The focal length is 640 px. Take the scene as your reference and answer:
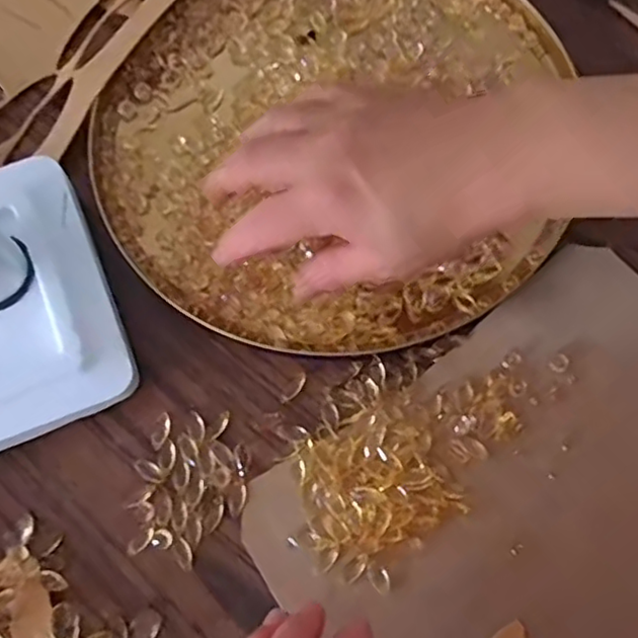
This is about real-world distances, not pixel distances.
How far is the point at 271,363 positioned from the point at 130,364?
0.072 m

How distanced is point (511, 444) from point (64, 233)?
0.255m

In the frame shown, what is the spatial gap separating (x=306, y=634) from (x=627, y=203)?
22.2 cm

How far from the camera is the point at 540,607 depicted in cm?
28.9

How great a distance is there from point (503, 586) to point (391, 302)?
0.154 metres

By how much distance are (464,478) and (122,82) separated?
0.308 m

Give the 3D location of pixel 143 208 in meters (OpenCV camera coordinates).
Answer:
(-0.100, -0.062, 0.378)

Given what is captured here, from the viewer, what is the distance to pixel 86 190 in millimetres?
381

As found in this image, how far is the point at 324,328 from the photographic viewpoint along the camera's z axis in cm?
34.2

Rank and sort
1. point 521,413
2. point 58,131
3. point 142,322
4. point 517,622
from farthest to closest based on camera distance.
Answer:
point 58,131
point 142,322
point 521,413
point 517,622

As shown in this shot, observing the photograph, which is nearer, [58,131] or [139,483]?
[139,483]

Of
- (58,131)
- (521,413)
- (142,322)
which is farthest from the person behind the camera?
(58,131)

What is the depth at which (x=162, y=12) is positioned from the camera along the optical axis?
0.417 metres

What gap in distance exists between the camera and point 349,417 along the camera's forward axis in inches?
12.91

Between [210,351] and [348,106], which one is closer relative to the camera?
[348,106]

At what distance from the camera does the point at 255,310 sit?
0.351 m

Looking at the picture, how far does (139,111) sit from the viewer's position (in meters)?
0.403

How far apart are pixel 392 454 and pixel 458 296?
0.094 meters

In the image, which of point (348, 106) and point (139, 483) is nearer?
point (348, 106)

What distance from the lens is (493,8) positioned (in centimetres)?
41.5

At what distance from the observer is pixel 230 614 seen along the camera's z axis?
304mm

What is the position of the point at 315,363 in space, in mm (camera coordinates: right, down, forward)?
(-2, 24, 342)

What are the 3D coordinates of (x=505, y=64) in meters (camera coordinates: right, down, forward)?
(0.115, -0.155, 0.401)
